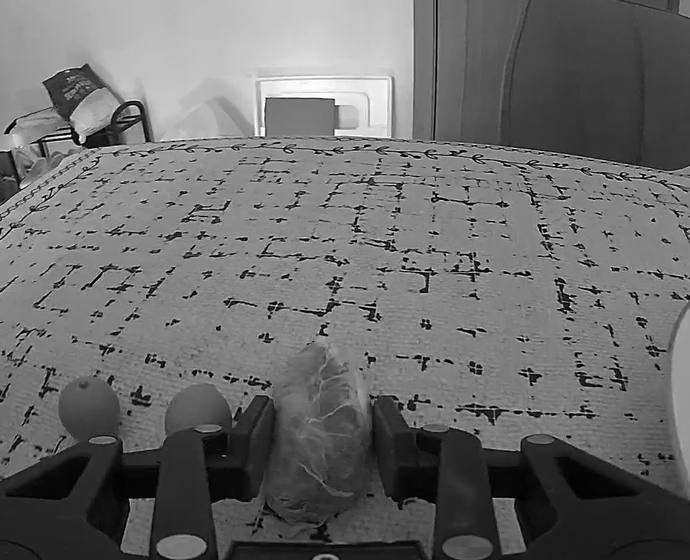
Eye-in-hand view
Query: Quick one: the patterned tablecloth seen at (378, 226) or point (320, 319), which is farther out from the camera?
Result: patterned tablecloth seen at (378, 226)
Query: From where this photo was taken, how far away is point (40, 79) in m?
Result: 1.639
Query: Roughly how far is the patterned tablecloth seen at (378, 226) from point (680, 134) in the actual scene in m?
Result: 0.573
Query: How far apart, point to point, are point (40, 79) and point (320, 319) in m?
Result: 2.098
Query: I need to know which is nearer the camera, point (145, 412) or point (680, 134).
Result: point (145, 412)
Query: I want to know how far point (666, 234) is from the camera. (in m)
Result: 0.265
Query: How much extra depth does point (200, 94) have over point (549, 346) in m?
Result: 1.431
